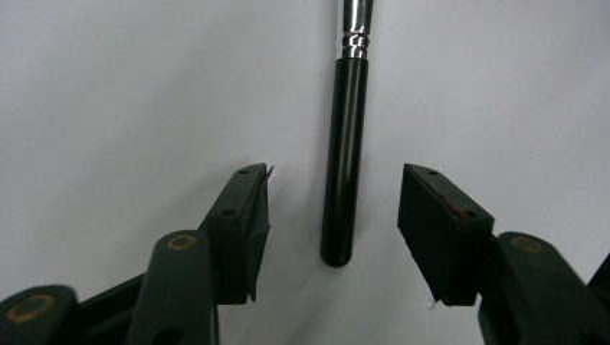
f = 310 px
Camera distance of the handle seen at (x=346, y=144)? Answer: ~0.109 m
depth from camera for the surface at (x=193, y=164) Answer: ~0.113 m
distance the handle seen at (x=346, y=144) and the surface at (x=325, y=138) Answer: ~0.013 m
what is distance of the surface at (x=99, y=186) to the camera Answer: ~0.109 m
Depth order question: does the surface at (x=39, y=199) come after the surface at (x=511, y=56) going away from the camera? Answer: no
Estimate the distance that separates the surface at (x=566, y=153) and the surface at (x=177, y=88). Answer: ~0.161 m
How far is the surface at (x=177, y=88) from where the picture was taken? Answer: ~0.111 m
